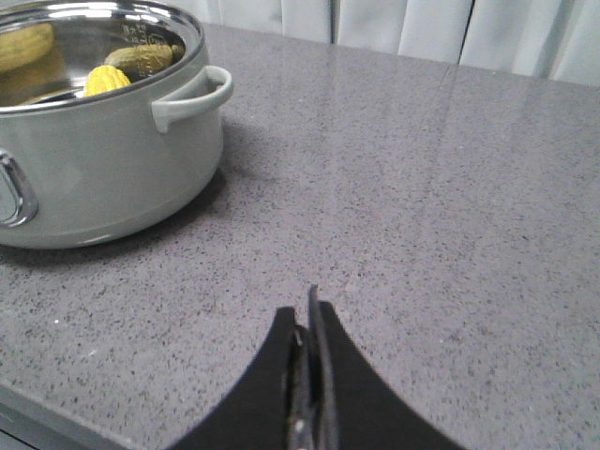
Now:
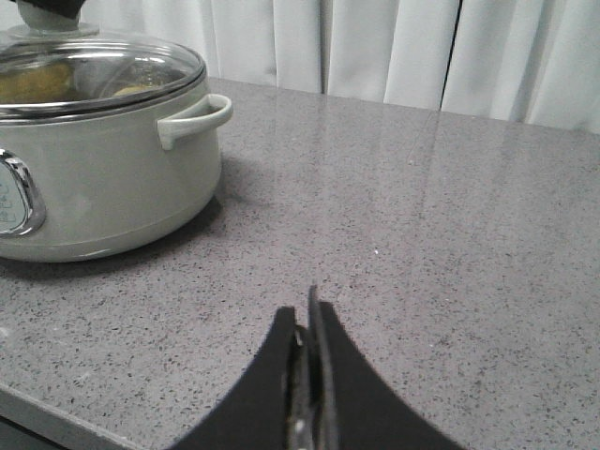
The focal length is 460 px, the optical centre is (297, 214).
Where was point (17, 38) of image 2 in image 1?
out of view
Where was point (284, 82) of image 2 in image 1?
[291, 29]
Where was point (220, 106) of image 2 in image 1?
[220, 80]
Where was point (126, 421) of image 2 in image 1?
[130, 422]
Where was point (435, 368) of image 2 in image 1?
[444, 367]
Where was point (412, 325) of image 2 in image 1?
[421, 318]
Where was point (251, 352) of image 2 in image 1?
[256, 348]
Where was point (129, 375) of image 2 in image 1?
[133, 373]
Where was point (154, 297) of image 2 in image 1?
[156, 286]
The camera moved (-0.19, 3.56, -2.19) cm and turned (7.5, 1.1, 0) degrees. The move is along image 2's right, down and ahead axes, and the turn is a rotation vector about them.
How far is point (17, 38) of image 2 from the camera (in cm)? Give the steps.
Same point in image 1: out of view, so can't triangulate
Estimated depth ≈ 46.3 cm
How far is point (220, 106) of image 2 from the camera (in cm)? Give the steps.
Same point in image 1: (220, 80)
Lens distortion: small
With the camera's turn undone = (220, 80) rotated by (-7.5, -1.1, 0) degrees = (213, 143)
Parallax in y = 143 − 106 = 37 px
Pixels from centre = 143 − 214 = -71 px
Depth = (focal length × move down − pixels from centre × move ahead) / parallax = (460 × 3.56 − (-71) × (-2.19)) / 37 = (1637.6 − 155.49) / 37 = 1482.11 / 37 = 40.1 cm
